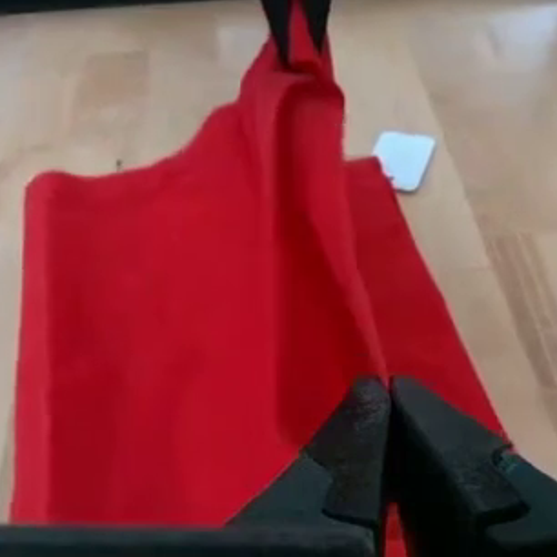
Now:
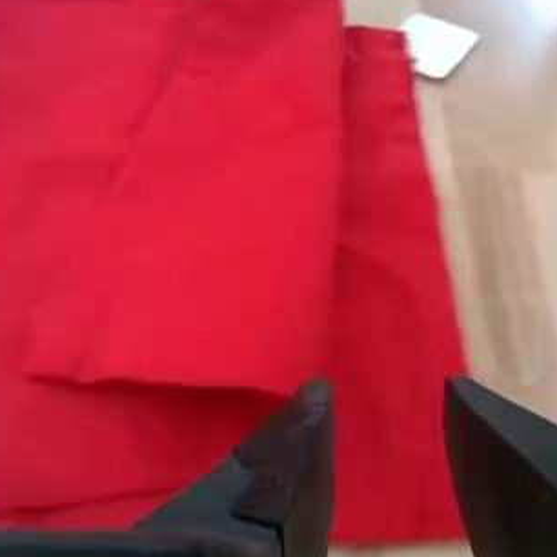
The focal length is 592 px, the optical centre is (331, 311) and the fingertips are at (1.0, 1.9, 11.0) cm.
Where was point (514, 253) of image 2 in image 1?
[538, 299]
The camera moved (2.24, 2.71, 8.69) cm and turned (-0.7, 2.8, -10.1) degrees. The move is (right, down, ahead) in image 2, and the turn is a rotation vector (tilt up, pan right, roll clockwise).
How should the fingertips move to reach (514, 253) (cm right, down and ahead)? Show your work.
Same point in image 1: (538, 299)
Lens distortion: small
Without the rotation = (538, 299) rotated by (0.7, -2.8, 10.1) degrees = (506, 325)
Disparity in y = 325 − 253 = 72 px
Pixels from centre = 325 − 311 = 14 px
Depth = (focal length × move down − pixels from centre × move ahead) / disparity = (592 × 2.71 − 14 × 8.69) / 72 = (1604.32 − 121.66) / 72 = 1482.66 / 72 = 20.6 cm
Right of the camera = (x − centre x) × depth / focal length = (514 − 331) × 20.6 / 592 = 6.4 cm
Down from the camera = (y − centre y) × depth / focal length = (253 − 311) × 20.6 / 592 = -2.0 cm
From the fingertips = (right, down, depth) − fingertips = (6.4, -2.0, 20.6) − (1.0, 1.9, 11.0) = (5.4, -3.9, 9.6) cm
Between the fingers? no
